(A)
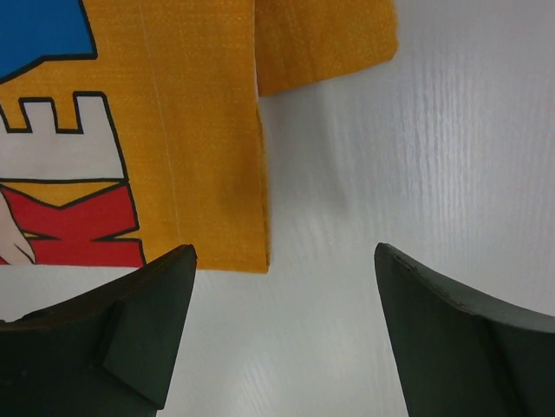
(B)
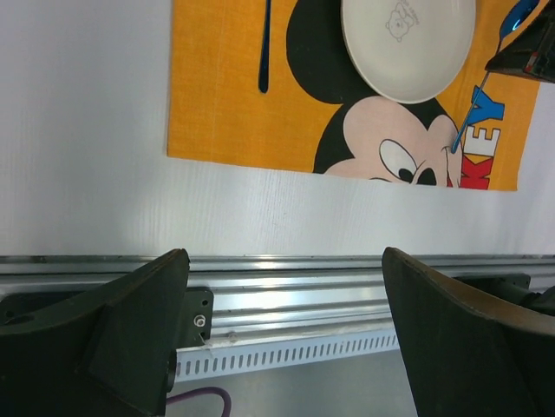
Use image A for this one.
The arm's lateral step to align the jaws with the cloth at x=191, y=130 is 4.4 cm to the left.
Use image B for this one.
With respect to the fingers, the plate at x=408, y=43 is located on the right.
